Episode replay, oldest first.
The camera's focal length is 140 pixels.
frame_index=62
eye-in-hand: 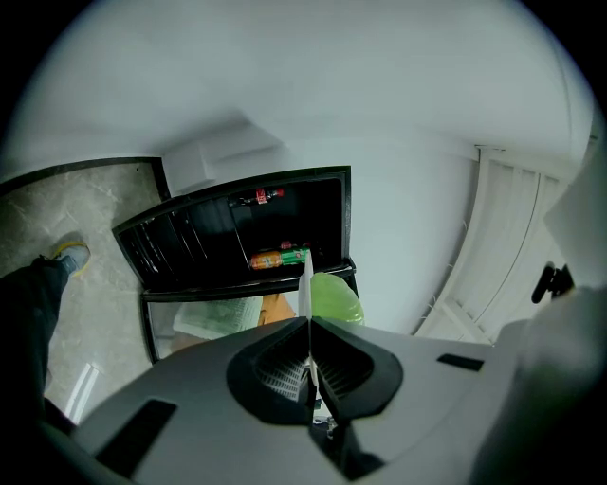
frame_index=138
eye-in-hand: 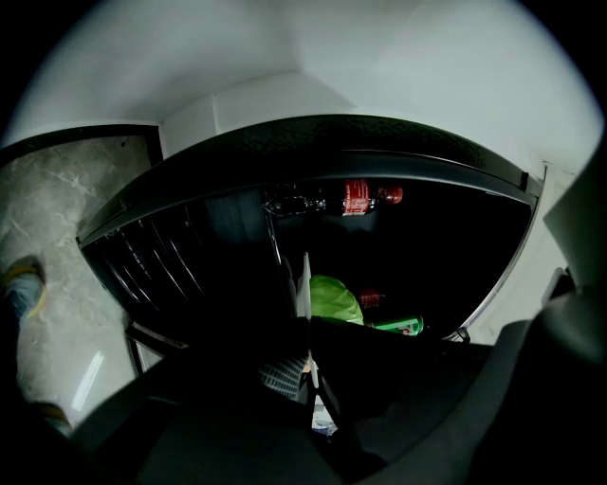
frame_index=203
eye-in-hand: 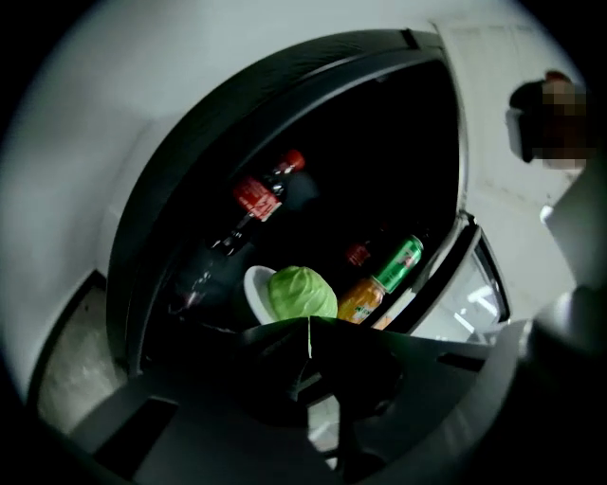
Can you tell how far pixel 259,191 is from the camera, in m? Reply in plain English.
Around 0.148 m.
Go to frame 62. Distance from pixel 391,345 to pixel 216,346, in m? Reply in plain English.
Roughly 0.084 m in a straight line.
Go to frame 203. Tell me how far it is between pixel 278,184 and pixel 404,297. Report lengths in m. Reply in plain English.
I'd say 0.288 m.
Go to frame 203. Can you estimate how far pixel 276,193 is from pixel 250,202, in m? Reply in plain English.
Roughly 0.033 m in a straight line.
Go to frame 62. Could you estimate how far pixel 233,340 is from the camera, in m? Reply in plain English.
Its depth is about 0.062 m.
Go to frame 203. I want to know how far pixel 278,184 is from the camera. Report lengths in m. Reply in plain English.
I'd say 0.159 m.
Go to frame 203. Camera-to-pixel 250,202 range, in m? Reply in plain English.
Looks like 0.147 m.
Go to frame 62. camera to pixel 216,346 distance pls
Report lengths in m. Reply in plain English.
0.055 m, roughly.
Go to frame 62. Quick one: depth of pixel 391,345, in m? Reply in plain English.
Around 0.054 m.
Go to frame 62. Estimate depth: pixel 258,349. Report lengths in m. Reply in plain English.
Approximately 0.058 m.
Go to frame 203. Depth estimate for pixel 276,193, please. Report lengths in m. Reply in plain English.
I'd estimate 0.163 m.
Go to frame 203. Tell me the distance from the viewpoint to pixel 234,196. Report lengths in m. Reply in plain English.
0.145 m, roughly.
